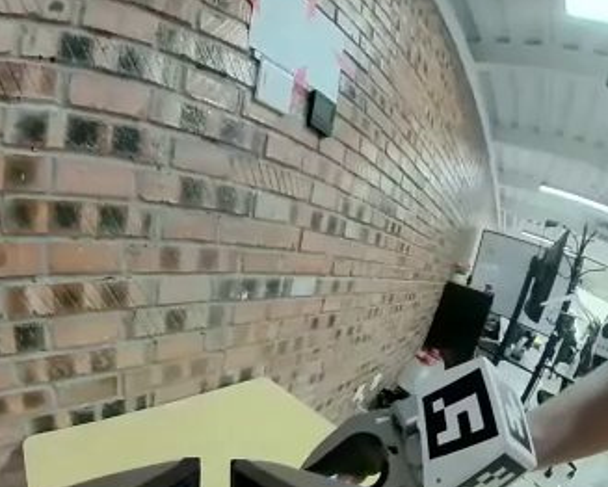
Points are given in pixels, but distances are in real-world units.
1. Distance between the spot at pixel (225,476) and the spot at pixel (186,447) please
Just about 9.4 cm.
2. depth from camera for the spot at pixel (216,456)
It's about 37.8 cm away.
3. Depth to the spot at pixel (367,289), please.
112.6 cm or so.
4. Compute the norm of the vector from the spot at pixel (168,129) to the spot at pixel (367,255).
Around 80.2 cm.
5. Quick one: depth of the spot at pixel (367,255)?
Somewhere near 105.7 cm.
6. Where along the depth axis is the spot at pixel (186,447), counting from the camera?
It's about 37.5 cm away.
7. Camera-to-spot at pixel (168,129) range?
Its depth is about 41.6 cm.
